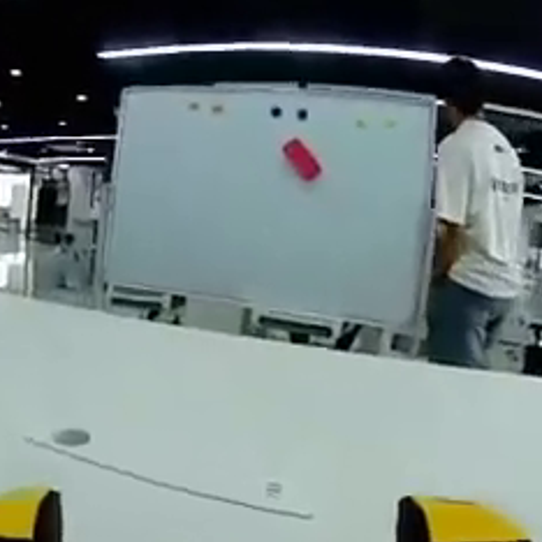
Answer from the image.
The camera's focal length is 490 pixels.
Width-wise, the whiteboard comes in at 0.61 m.
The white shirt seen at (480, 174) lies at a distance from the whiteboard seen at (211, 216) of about 1.04 m.
